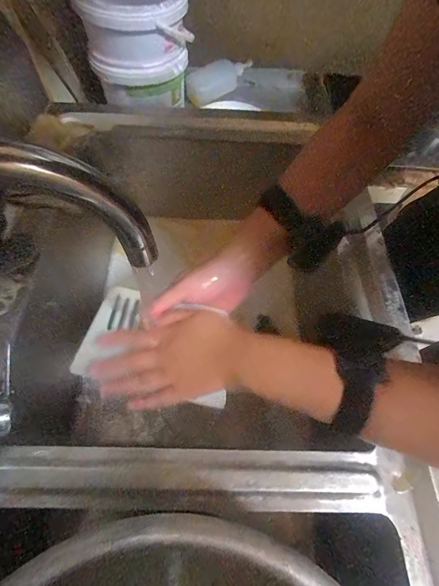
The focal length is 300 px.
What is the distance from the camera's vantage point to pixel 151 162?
1.982 feet

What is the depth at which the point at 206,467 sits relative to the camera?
29.0cm

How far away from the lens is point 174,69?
2.007ft

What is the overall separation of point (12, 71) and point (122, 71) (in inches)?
8.44

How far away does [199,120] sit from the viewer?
555 millimetres

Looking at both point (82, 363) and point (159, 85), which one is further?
point (159, 85)

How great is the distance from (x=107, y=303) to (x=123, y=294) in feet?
0.072

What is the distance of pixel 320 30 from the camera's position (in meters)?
0.816

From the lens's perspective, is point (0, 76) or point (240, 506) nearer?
point (240, 506)

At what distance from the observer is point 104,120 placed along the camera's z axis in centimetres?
54.2

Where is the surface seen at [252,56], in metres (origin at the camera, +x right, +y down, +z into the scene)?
(0.094, -0.666, 0.843)

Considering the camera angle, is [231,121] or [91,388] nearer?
[91,388]

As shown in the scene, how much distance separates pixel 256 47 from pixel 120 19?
0.479 meters

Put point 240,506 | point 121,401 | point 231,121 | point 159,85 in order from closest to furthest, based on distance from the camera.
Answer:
point 240,506, point 121,401, point 231,121, point 159,85

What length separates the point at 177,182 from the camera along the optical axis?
639 millimetres

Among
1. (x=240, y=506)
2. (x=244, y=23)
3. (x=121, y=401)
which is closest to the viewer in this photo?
(x=240, y=506)

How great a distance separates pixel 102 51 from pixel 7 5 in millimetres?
148

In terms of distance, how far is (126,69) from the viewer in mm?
582

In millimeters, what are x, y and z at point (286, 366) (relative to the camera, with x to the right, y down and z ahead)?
(60, 66, 268)

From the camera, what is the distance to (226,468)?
0.289m

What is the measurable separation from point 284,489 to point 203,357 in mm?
144

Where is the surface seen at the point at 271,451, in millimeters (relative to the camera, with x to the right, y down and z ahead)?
(52, 158, 298)

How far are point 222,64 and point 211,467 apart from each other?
0.957 metres
